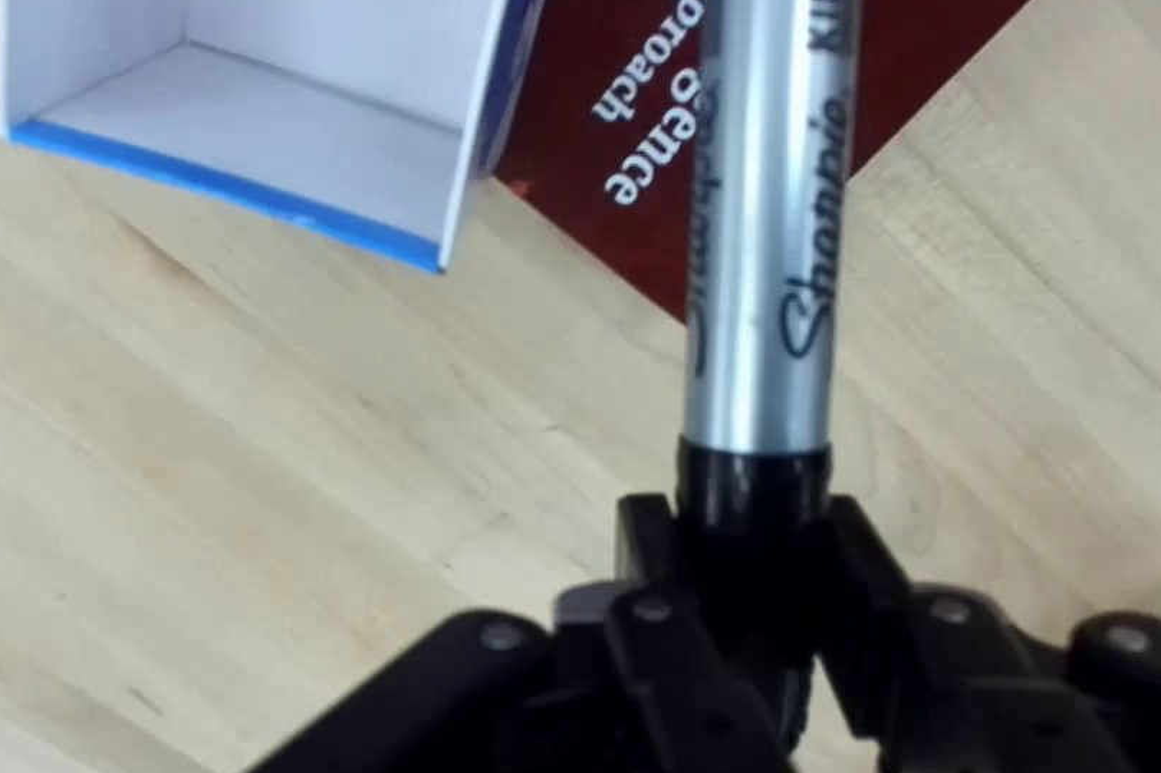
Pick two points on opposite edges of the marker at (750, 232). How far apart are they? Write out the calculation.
Physical size ≈ 2.0 cm
Endpoints: (690, 228), (840, 238)
Apparent size = √((840 − 690)² + (238 − 228)²) = 150 px
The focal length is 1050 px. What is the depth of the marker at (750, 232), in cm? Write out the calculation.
Depth = focal length × physical size ÷ apparent size = 1050 × 2.0 ÷ 150 = 14.0 cm
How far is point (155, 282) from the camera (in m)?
0.359
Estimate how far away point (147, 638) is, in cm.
44.7
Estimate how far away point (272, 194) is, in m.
0.220
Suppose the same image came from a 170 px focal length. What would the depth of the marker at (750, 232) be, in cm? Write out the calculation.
Depth = focal length × physical size ÷ apparent size = 170 × 2.0 ÷ 150 = 2.3 cm
